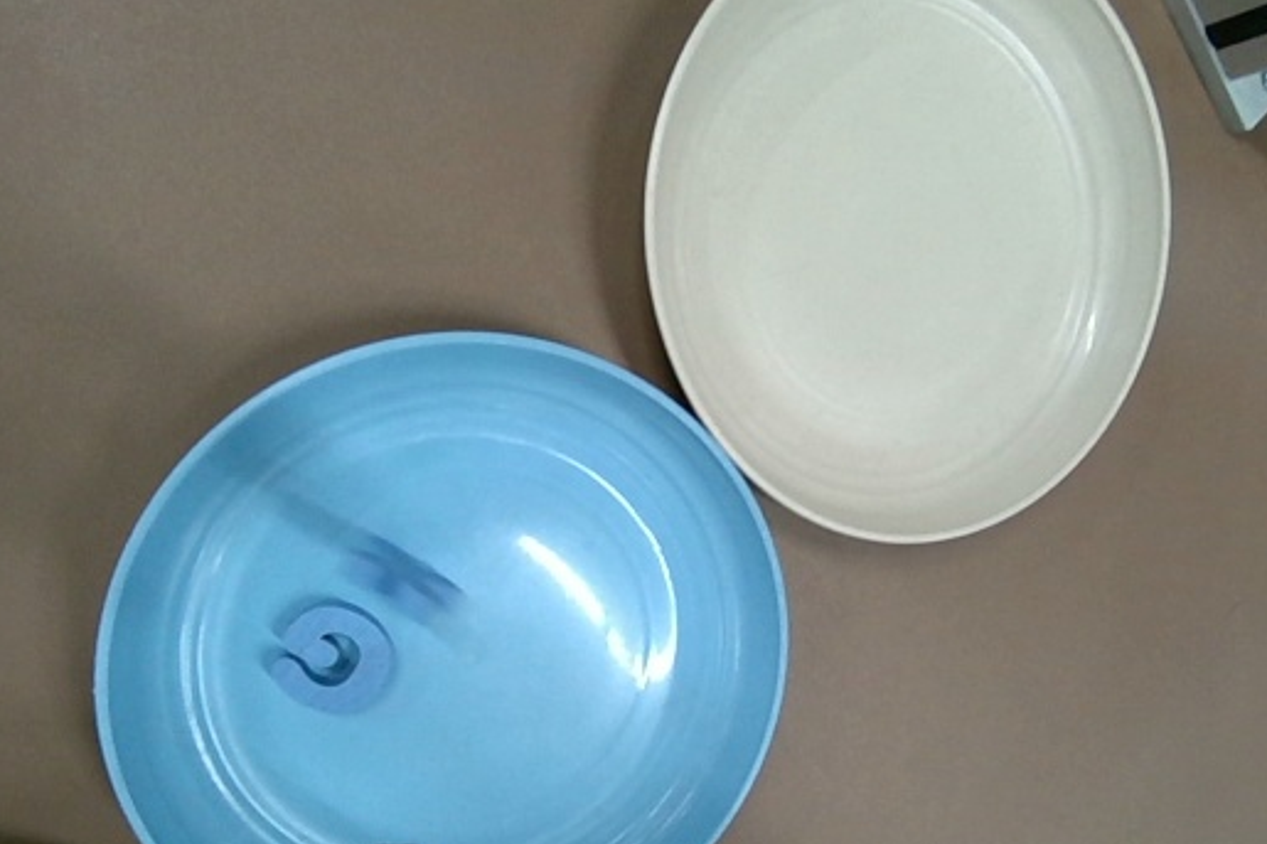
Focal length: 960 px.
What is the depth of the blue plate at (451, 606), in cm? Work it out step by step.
True size ≈ 19.5 cm
Edge pixels: (116, 573), (771, 732)
Size in pixels = √((771 − 116)² + (732 − 573)²) = 674 px
Distance from the camera = focal length × true size ÷ size in pixels = 960 × 19.5 ÷ 674 = 27.8 cm
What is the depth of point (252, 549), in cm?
26.6
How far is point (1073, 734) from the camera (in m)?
0.406
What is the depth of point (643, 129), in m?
0.290
